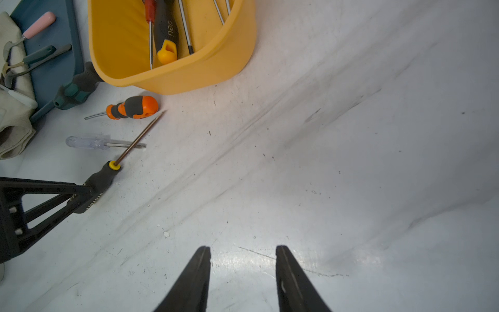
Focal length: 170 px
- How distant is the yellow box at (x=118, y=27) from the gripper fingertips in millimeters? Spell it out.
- Two hundred forty-six millimetres
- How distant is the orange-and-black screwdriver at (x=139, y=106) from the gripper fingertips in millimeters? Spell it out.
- One hundred ninety-two millimetres
